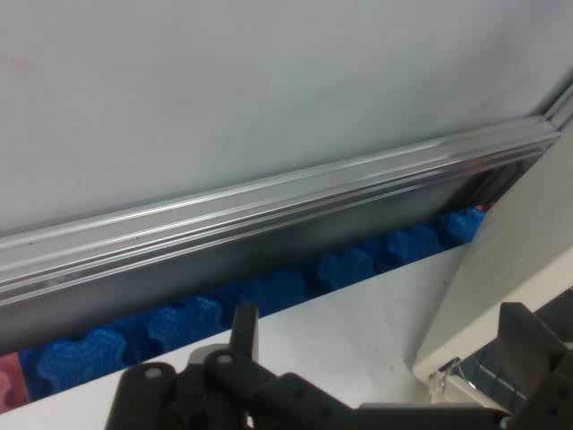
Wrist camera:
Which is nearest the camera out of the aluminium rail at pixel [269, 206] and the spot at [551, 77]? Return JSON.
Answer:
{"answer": "aluminium rail at pixel [269, 206]"}
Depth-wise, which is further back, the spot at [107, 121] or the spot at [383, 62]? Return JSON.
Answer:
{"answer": "spot at [383, 62]"}
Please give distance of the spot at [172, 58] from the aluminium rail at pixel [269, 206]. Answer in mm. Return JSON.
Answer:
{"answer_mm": 237}
